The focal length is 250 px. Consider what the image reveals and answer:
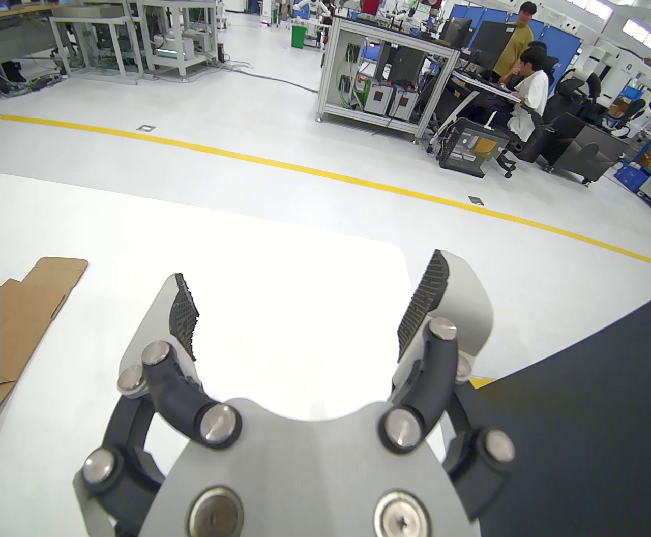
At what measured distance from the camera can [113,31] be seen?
2.341 metres

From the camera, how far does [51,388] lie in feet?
0.816

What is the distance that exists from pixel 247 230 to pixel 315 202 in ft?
4.052

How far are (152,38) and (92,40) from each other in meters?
0.882

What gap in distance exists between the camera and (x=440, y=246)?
1.556m

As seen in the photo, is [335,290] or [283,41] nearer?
[335,290]

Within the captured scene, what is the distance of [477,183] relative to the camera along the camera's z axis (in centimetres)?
230.1

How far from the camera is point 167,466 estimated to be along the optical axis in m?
0.223

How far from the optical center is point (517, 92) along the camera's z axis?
2.083 metres

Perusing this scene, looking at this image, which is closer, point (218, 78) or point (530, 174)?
point (530, 174)

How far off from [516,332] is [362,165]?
5.392 feet

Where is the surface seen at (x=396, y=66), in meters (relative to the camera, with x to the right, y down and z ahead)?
(0.872, -2.146, 2.593)

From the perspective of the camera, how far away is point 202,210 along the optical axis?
472mm

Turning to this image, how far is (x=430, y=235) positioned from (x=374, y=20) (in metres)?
2.184

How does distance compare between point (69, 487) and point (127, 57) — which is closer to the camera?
point (69, 487)

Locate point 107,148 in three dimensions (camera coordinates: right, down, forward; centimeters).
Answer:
(-156.1, -83.7, 173.6)

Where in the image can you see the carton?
(30, 310)

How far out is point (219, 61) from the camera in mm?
3487
